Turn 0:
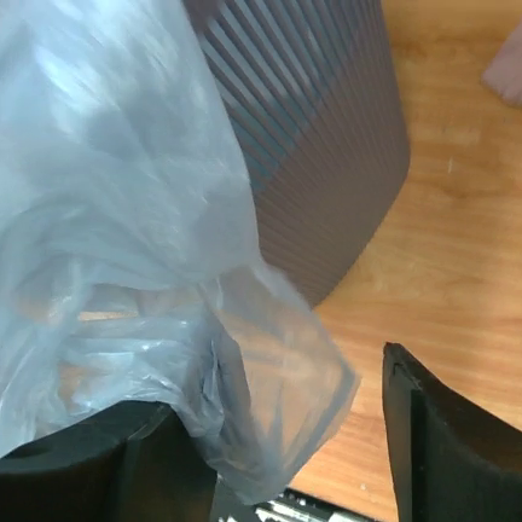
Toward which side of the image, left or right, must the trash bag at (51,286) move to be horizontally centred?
Right.
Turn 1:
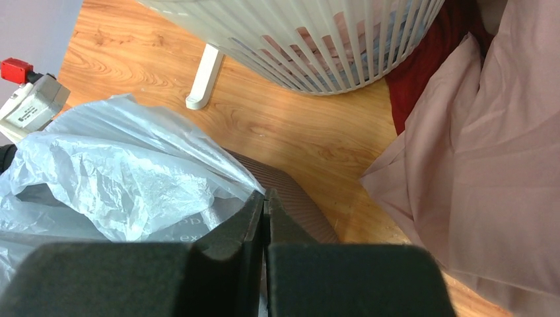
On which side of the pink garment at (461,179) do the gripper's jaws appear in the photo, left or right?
Left.
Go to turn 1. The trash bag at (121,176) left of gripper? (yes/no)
Yes.
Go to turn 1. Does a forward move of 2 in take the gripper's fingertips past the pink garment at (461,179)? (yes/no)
Yes.
